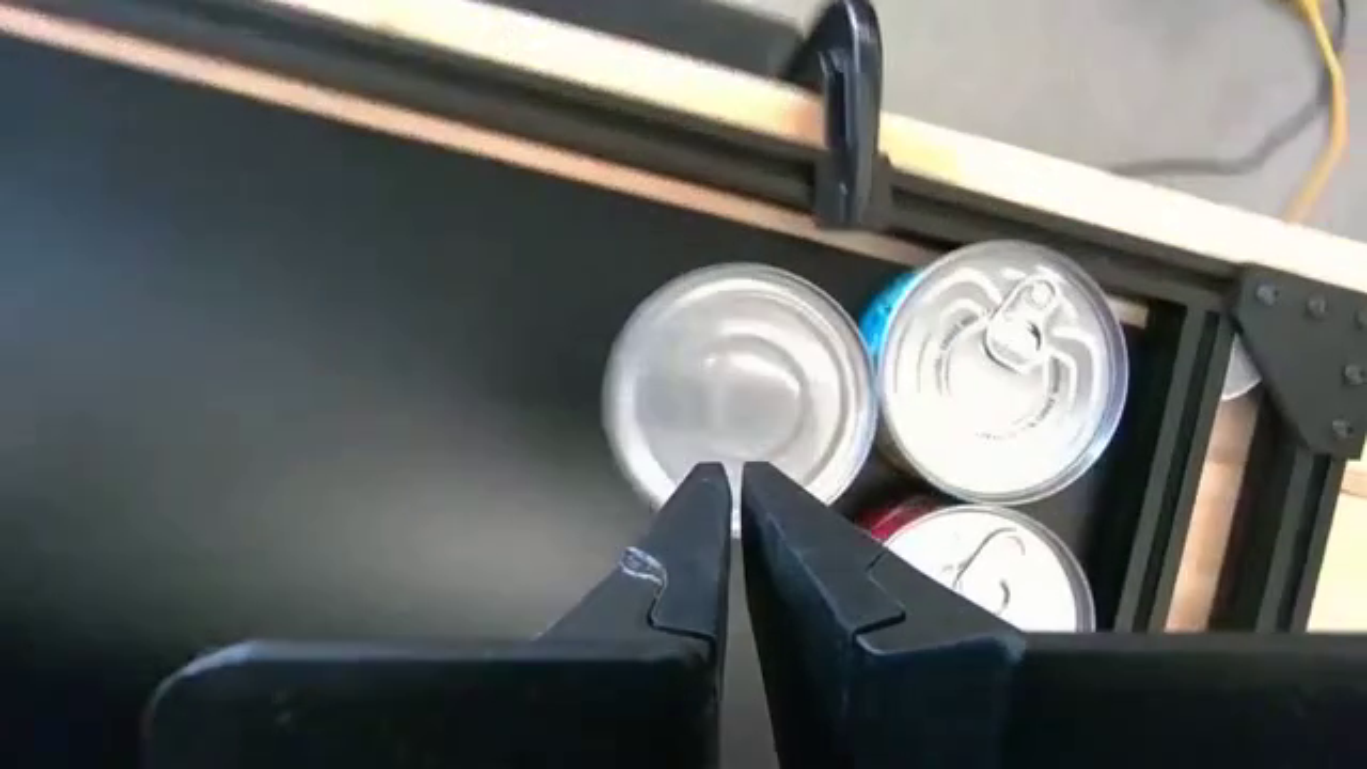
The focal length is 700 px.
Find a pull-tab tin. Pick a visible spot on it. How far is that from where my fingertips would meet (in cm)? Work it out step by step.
Where the fingertips would meet: pixel (750, 505), depth ~ 10.9 cm
Pull-tab tin: pixel (1004, 370), depth ~ 23.0 cm
Ahead = object depth - fingertip depth = 23.0 - 10.9 = 12.1 cm
Right of the fingertips ~ 9.7 cm
Down from the fingertips ~ -2.4 cm
Straight-line distance = sqrt(ahead**2 + right**2 + down**2) = sqrt(12.1**2 + 9.7**2 + (-2.4)**2) = 15.7 cm
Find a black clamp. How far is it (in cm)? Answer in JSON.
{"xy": [849, 107], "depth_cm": 22.5}
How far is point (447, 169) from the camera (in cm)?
24.3
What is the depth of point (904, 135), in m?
0.253
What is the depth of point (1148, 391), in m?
0.258
